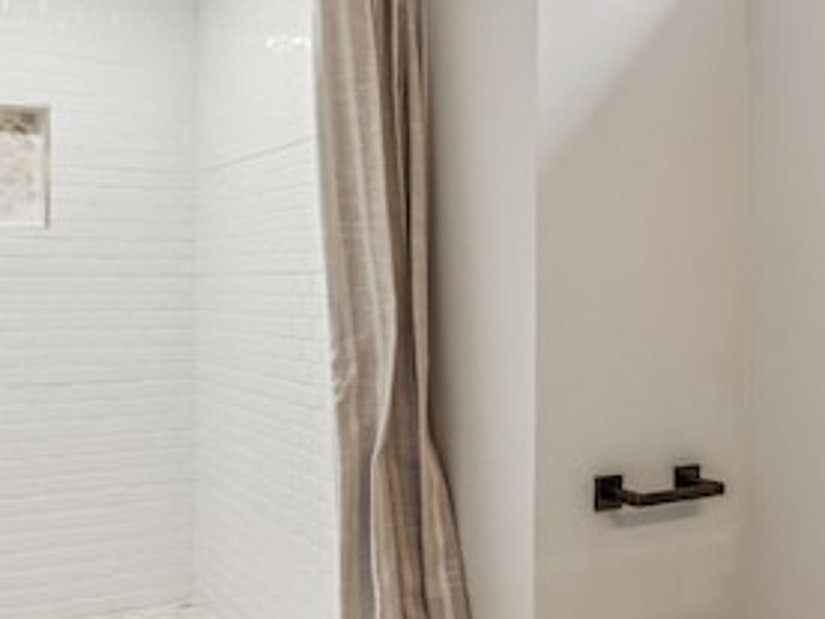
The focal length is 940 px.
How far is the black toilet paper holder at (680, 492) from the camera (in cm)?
178.0
